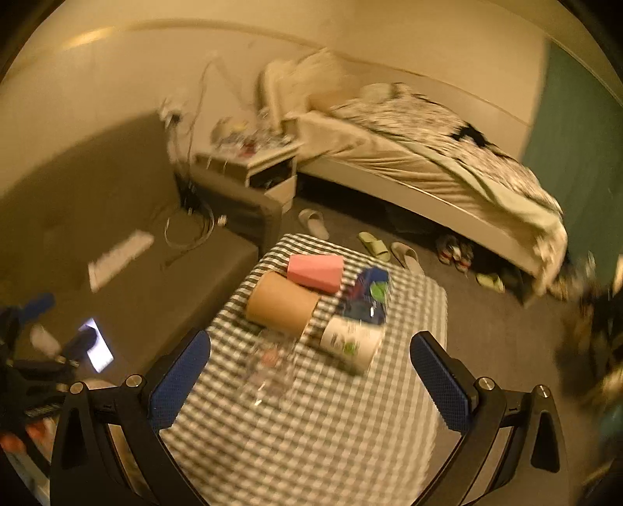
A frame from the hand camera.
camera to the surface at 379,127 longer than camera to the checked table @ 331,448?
yep
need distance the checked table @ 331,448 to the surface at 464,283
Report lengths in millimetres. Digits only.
1345
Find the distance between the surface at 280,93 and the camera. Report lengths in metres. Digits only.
1.212
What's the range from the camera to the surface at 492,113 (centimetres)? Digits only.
158.4
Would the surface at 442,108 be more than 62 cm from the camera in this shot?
yep
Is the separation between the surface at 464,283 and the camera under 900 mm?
nope
